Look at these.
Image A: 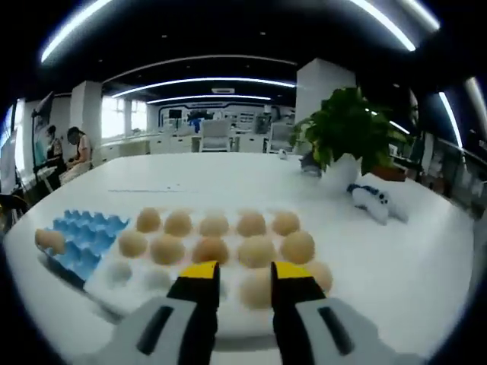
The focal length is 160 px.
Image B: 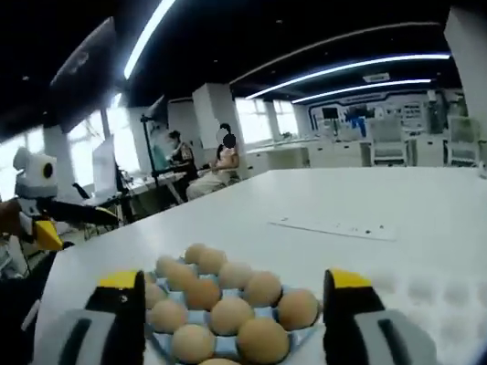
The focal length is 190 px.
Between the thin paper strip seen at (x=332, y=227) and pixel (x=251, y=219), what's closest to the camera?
thin paper strip seen at (x=332, y=227)
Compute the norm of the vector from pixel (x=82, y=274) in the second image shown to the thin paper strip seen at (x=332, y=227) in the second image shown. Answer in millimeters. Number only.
578
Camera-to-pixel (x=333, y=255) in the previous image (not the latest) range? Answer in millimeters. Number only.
206
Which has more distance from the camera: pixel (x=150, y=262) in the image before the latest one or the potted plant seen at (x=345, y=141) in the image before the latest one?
potted plant seen at (x=345, y=141) in the image before the latest one
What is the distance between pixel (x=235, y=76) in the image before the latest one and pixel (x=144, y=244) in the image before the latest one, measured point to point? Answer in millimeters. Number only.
5054
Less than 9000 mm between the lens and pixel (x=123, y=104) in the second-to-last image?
yes
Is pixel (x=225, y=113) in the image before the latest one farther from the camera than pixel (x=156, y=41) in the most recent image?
yes
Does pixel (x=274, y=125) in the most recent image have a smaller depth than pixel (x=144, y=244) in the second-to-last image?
no
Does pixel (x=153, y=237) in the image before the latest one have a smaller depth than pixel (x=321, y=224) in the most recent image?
yes
